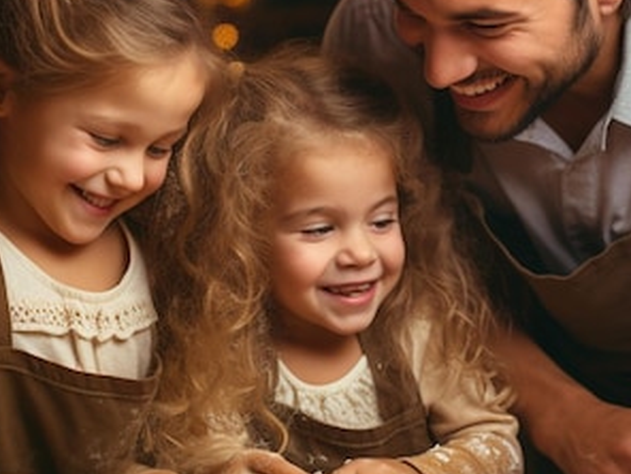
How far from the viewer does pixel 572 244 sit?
1902 mm

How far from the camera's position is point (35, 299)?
1.61 metres

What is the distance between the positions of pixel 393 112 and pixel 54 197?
1.45 ft

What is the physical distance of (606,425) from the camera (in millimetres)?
1731

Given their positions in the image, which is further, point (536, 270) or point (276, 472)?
point (536, 270)

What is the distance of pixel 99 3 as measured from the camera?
1.62 meters

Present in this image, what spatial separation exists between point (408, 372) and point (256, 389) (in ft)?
0.64

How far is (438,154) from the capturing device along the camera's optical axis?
1.91 m

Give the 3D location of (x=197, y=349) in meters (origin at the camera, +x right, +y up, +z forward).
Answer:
(-0.13, -0.12, 1.68)

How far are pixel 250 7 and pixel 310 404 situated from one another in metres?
3.07

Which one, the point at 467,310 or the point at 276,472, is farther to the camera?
the point at 467,310

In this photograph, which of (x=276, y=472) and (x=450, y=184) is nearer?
(x=276, y=472)

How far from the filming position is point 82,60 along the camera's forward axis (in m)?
1.58

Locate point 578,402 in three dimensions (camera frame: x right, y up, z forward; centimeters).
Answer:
(31, -19, 180)

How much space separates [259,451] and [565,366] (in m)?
0.57

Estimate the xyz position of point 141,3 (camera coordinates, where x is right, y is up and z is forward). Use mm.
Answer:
(-185, 249, 1637)

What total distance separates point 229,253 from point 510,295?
409 mm

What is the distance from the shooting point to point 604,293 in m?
1.87

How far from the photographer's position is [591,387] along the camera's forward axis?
2000 millimetres

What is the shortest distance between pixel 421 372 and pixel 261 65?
0.42 m

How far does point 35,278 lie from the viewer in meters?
1.62
